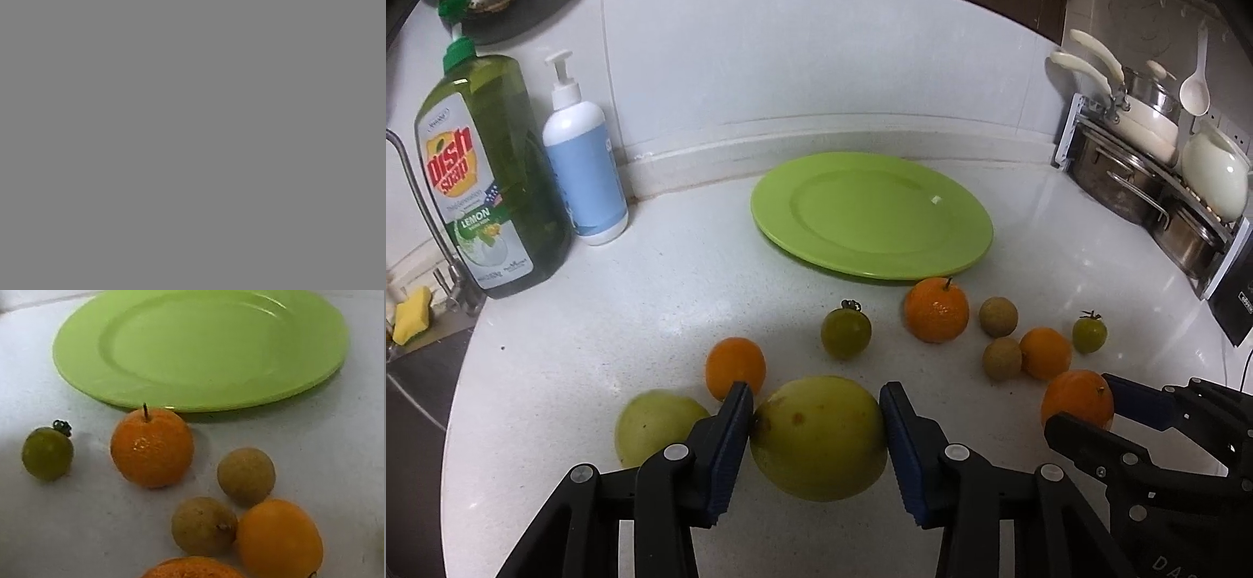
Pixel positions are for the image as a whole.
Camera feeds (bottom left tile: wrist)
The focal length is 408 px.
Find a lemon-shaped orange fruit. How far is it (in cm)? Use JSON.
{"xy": [280, 542], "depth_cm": 15.4}
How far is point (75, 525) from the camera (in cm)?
19.8
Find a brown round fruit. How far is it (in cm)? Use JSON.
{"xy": [205, 526], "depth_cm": 16.6}
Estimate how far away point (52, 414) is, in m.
0.26
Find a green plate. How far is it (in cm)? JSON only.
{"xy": [201, 340], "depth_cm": 29.3}
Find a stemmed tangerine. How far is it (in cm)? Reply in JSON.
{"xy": [152, 449], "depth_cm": 18.7}
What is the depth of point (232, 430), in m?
0.23
